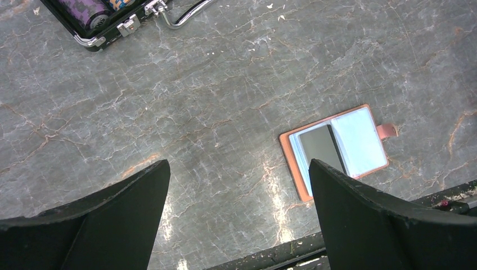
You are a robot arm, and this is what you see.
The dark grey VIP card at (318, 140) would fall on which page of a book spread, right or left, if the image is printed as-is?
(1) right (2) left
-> (1) right
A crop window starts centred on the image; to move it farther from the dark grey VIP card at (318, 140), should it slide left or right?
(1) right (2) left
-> (2) left
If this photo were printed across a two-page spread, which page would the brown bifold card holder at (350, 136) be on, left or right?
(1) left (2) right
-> (2) right
